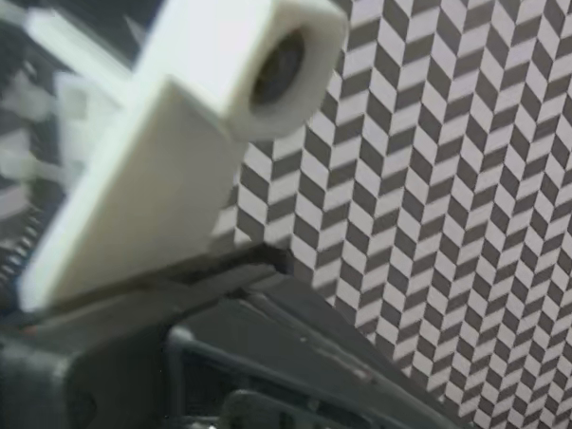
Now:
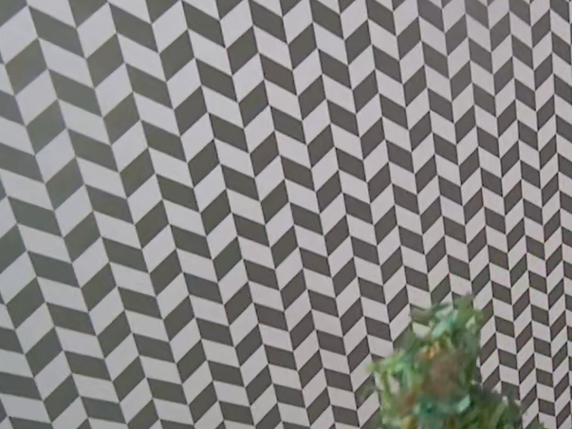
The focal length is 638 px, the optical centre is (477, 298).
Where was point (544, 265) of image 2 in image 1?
out of view
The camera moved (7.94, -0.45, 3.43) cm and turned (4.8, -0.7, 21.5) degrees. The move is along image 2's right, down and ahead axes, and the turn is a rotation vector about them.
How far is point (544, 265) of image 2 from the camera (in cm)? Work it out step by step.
Match in image 1: out of view, so can't triangulate
Depth ≈ 79.4 cm
